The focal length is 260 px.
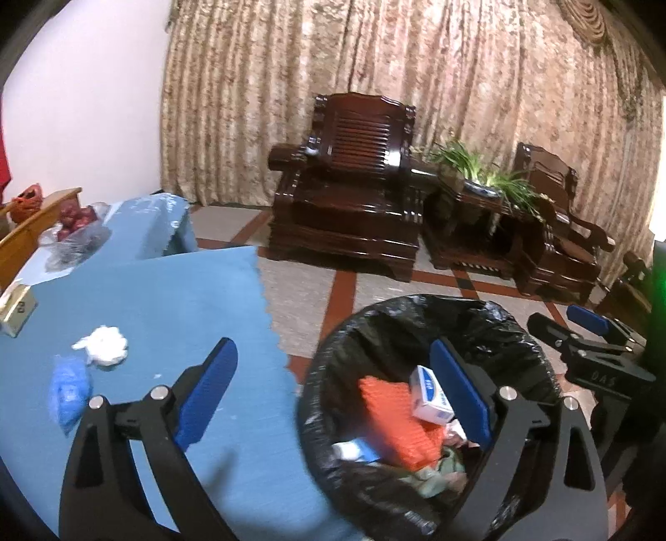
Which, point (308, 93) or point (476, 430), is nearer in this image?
point (476, 430)

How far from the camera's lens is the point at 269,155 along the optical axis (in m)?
1.14

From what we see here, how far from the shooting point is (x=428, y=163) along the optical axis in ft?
3.96

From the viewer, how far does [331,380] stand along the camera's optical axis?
270mm

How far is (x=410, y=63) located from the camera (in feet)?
4.54

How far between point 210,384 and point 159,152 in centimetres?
277.0

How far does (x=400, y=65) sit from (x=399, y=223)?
1.33 metres

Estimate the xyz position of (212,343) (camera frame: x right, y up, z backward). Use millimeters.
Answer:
(-164, -95, -307)

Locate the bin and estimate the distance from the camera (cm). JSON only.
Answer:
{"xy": [421, 316], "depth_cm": 36.6}

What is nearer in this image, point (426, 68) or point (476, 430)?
point (476, 430)

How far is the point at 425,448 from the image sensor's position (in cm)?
25.6

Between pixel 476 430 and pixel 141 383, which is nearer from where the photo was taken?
pixel 476 430

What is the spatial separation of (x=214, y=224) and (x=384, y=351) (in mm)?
1830

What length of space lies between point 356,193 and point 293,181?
398mm

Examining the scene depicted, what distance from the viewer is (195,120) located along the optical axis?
1.75 metres

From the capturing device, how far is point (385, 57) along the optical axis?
1368 mm

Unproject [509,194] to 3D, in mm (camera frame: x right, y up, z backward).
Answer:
(1130, 512, -1319)

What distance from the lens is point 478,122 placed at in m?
1.49
